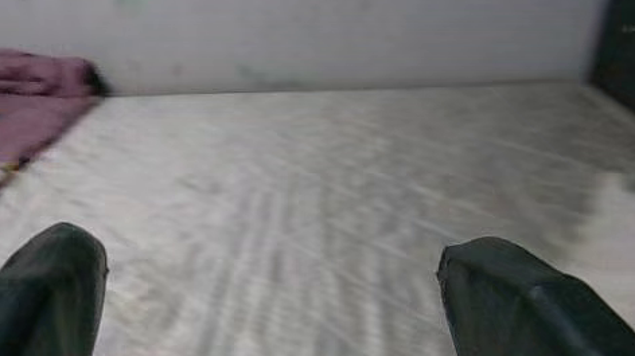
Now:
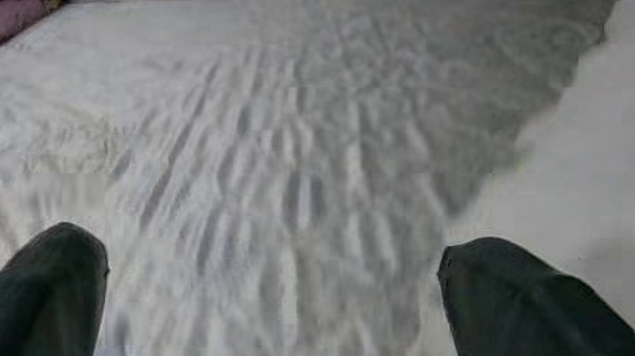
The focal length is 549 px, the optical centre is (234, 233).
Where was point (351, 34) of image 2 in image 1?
[371, 157]
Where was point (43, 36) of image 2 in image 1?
[88, 139]
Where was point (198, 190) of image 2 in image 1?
[241, 347]
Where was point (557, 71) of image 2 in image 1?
[555, 221]
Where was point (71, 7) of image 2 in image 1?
[112, 101]
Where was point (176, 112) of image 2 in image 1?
[217, 249]
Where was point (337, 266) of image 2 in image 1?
out of view
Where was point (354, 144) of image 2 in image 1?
[374, 300]
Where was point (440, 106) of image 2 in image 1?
hidden
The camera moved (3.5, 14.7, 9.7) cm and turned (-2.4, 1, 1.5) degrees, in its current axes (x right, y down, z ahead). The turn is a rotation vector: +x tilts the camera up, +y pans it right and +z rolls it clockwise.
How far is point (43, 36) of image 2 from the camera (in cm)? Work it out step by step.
Same point in image 1: (88, 139)
Lens distortion: small
Without the rotation = (88, 139) rotated by (2.4, -1, -1.5) degrees = (74, 119)
Shift in y = 119 − 36 = 83 px
Pixels from centre = 119 − 233 = -114 px
Depth = (focal length × move down − pixels from centre × move ahead) ÷ shift = (549 × 14.7 − (-114) × 9.7) ÷ 83 = (8070.3 − (-1105.8)) ÷ 83 = 9176.1 ÷ 83 = 110.6 cm
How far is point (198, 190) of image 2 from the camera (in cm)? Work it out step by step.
Same point in image 1: (241, 347)
Lens distortion: small
Without the rotation = (241, 347) rotated by (2.4, -1, -1.5) degrees = (234, 323)
Shift in y = 323 − 190 = 133 px
Pixels from centre = 323 − 233 = 90 px
Depth = (focal length × move down − pixels from centre × move ahead) ÷ shift = (549 × 14.7 − 90 × 9.7) ÷ 133 = (8070.3 − 873) ÷ 133 = 7197.3 ÷ 133 = 54.1 cm
